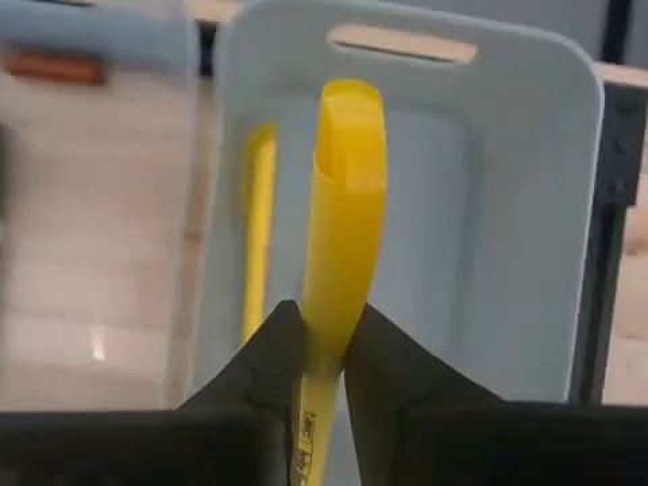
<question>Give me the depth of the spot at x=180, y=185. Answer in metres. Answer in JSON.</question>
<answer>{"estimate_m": 0.22}</answer>
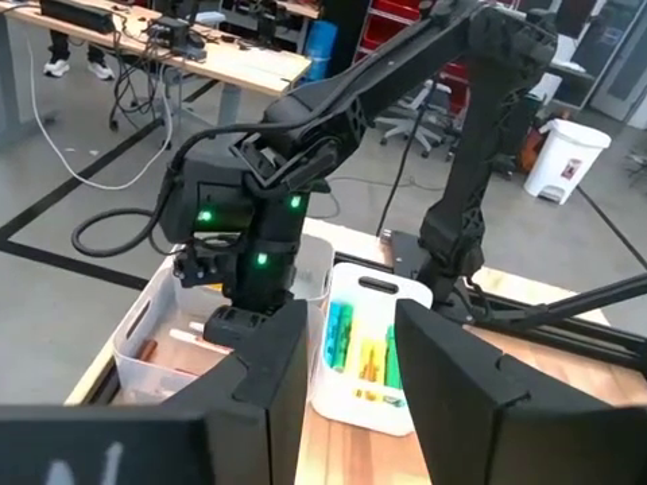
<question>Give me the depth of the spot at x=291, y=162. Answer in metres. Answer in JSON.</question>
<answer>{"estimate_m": 0.37}</answer>
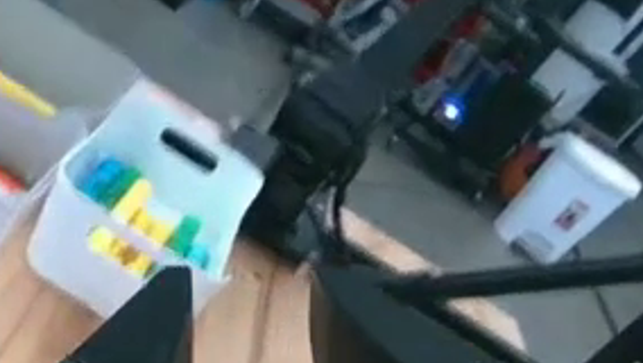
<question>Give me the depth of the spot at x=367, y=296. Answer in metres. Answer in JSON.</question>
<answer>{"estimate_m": 0.09}</answer>
